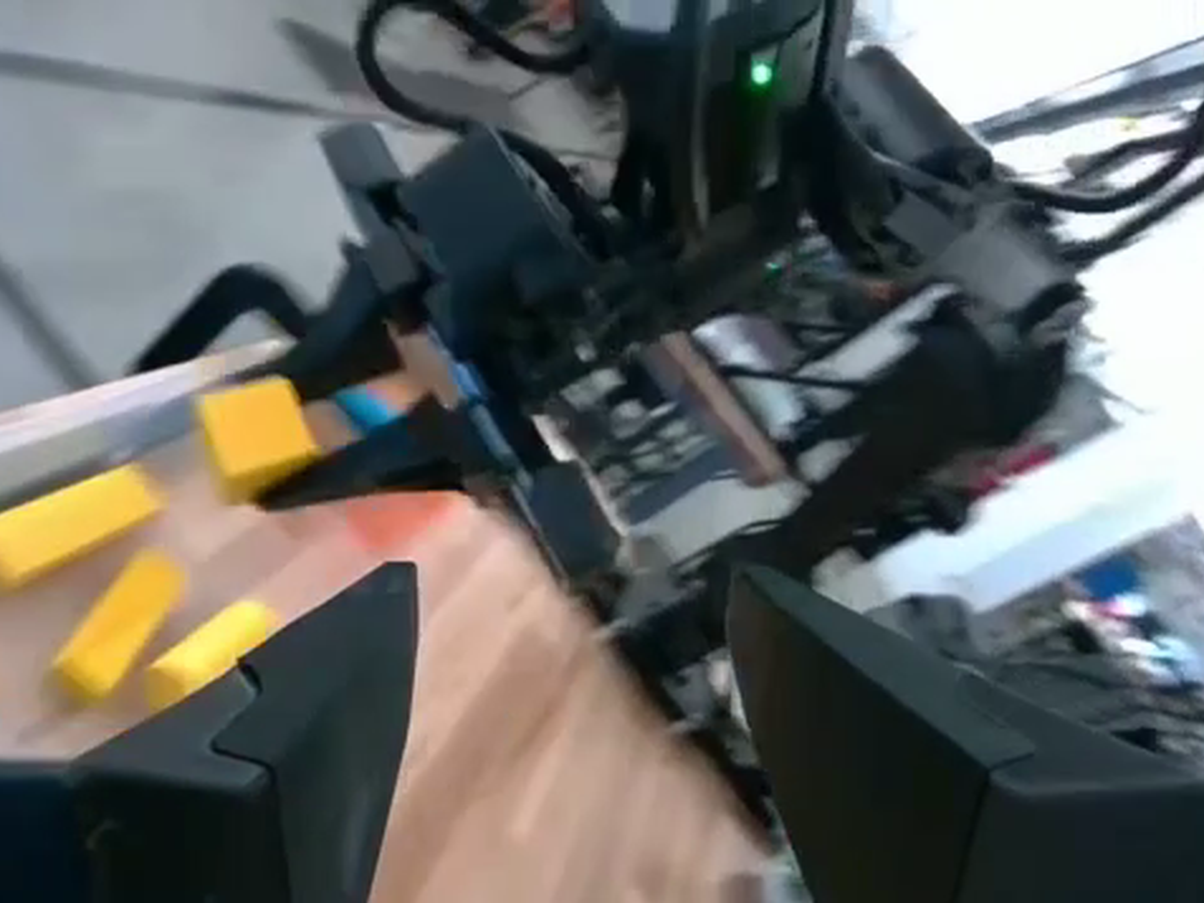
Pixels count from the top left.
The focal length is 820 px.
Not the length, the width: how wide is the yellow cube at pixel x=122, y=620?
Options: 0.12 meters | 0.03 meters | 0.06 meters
0.03 meters

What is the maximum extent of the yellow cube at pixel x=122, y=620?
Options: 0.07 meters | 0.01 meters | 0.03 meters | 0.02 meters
0.07 meters

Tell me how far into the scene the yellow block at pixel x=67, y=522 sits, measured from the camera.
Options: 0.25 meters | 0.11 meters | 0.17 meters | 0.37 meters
0.37 meters

